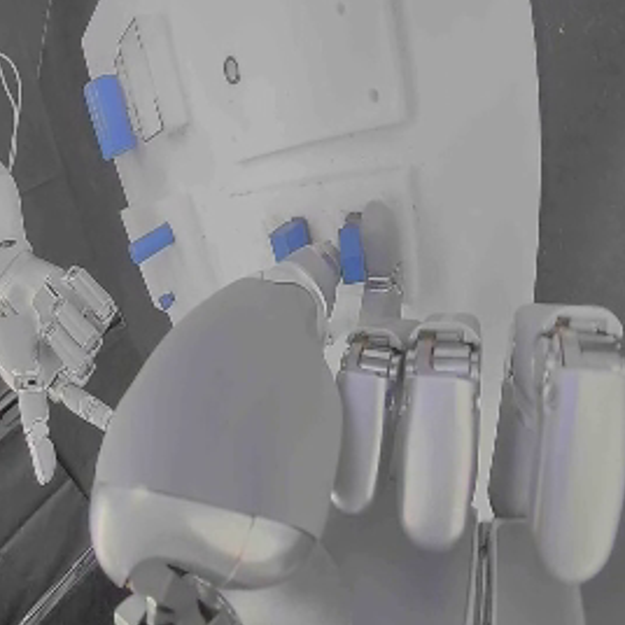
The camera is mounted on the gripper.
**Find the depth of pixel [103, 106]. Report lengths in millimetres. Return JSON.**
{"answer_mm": 216}

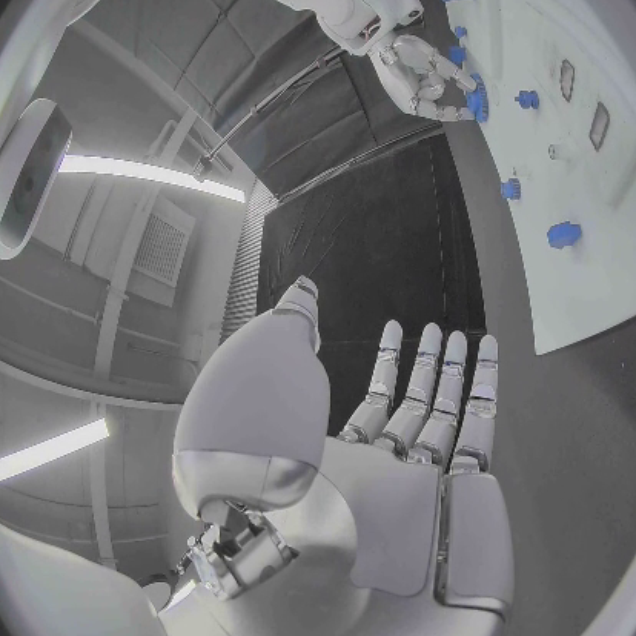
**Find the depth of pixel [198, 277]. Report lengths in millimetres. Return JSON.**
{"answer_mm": 2150}

